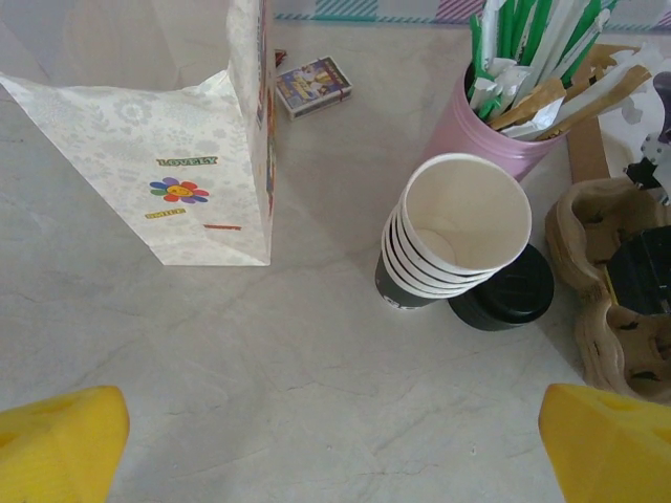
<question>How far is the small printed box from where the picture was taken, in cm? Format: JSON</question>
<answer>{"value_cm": 50.4}</answer>
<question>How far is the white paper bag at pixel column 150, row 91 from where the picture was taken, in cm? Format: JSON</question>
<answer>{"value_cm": 19.5}</answer>
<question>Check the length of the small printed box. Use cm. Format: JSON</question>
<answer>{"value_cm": 8.7}</answer>
